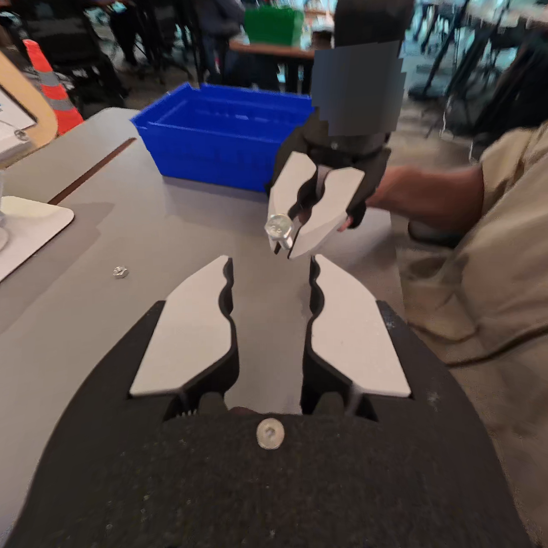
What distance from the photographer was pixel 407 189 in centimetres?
31.5

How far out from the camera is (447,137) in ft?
7.45

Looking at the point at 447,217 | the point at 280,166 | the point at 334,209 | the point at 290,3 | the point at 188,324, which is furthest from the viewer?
the point at 290,3

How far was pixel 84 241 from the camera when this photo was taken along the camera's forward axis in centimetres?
35.4

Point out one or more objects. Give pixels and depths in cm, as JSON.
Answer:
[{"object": "wooden-edged board", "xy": [44, 118], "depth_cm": 30.8}, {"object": "grey table", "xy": [177, 237], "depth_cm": 36.5}, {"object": "loose silver nut", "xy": [121, 272], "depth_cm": 31.5}, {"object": "blue bin", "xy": [225, 142], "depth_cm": 36.7}]

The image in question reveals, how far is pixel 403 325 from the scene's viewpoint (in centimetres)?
8.1

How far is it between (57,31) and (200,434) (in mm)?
3104

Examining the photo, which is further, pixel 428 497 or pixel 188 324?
pixel 188 324

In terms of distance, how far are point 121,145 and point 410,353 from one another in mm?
688

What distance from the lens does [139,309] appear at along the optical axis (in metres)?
0.29

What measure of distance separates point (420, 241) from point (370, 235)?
0.486ft

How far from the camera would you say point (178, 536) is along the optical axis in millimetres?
37

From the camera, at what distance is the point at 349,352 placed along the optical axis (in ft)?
0.23

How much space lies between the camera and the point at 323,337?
76 mm

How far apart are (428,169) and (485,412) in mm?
2242

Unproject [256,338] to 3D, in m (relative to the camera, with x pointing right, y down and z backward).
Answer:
(-0.020, 0.076, -0.271)

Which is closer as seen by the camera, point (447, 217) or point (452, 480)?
point (452, 480)

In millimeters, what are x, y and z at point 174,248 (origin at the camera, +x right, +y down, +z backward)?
(-152, -39, -352)
